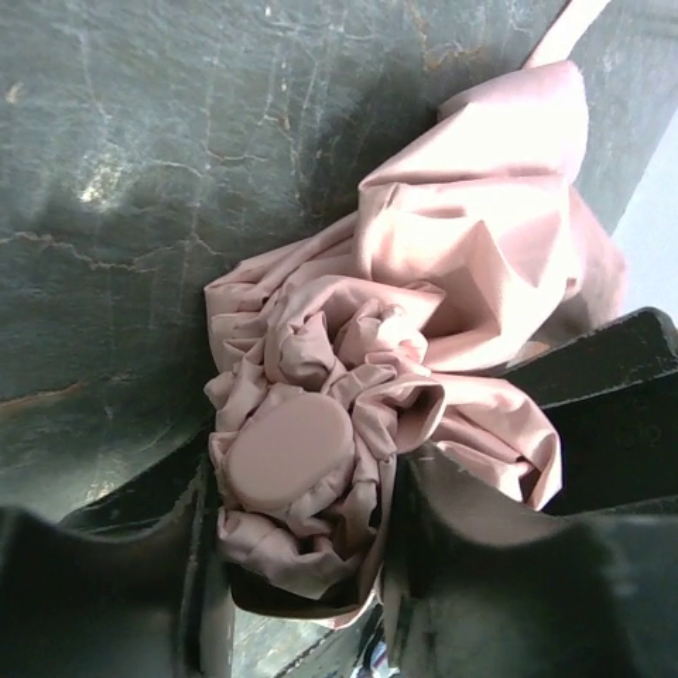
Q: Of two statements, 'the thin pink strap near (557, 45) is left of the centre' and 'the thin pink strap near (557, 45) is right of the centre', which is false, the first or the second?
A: the first
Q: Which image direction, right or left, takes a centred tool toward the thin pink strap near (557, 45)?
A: right
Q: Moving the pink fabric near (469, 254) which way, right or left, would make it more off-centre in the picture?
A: right
